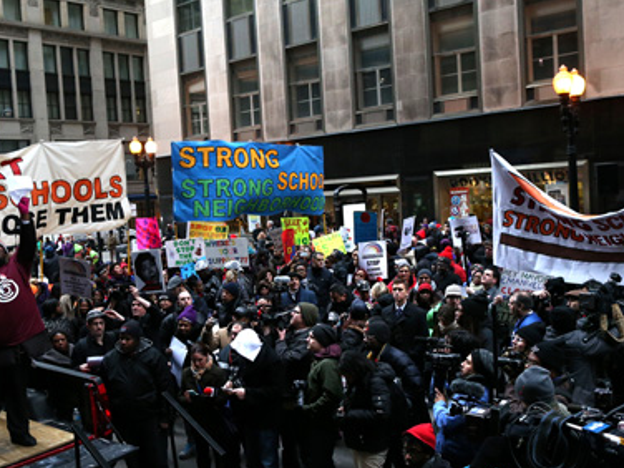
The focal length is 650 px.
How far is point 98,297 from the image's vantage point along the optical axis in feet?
35.1

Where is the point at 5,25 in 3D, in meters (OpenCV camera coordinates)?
(-22.69, -15.46, 46.72)

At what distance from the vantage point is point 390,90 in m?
24.5

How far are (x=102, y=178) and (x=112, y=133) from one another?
152ft

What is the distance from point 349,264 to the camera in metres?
13.3

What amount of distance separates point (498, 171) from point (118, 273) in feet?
25.1

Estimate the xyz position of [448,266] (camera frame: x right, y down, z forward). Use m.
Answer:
(2.11, 0.51, 10.44)

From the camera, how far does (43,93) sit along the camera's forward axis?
48.6m

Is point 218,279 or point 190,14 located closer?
point 218,279

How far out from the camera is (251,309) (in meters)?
7.04

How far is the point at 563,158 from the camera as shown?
831 inches

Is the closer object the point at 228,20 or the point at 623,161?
the point at 623,161

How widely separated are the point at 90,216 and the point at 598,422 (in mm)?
7935

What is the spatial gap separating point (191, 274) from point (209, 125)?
59.7 ft

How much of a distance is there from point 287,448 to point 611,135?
17326 mm

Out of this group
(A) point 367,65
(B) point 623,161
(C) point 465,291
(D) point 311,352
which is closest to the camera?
(D) point 311,352

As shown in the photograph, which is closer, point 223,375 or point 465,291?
point 223,375

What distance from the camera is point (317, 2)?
25.5m

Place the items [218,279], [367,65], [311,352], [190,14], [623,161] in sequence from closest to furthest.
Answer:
[311,352] → [218,279] → [623,161] → [367,65] → [190,14]

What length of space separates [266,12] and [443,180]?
10212mm

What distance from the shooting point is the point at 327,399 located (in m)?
5.57

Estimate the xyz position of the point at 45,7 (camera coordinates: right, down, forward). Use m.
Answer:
(-20.79, -17.70, 49.48)

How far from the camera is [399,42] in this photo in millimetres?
23636
